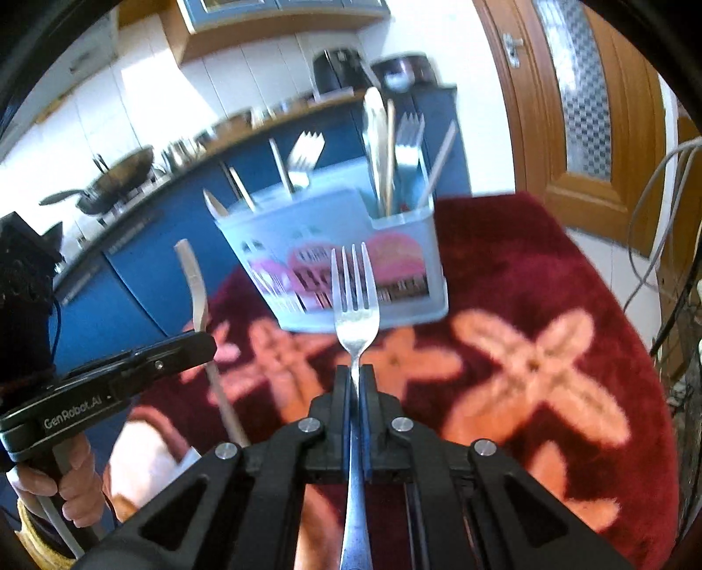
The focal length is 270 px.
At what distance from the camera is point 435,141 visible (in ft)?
3.527

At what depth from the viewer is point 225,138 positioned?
0.647m

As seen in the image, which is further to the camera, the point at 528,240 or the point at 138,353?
the point at 528,240

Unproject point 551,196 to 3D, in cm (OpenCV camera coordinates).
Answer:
(105.4, -57.0, 104.5)

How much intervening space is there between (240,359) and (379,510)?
21.5 centimetres

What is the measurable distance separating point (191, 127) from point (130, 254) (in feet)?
2.356

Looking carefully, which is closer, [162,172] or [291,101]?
[162,172]

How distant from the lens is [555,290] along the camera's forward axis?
214mm

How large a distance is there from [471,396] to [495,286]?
0.425 feet

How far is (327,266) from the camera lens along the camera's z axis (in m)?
0.220

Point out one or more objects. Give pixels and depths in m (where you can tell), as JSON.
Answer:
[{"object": "metal fork", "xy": [357, 329], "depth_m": 0.136}, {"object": "cream fork", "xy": [198, 293]}, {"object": "box", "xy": [307, 226], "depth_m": 0.199}]

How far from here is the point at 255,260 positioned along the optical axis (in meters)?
0.240

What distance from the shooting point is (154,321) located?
0.572 meters

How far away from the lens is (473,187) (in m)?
1.407

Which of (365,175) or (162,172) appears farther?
(162,172)

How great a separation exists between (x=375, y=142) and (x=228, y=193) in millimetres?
550

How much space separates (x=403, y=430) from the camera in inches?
2.98

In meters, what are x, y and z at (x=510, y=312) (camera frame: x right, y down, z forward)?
(0.144, 0.008, 0.216)
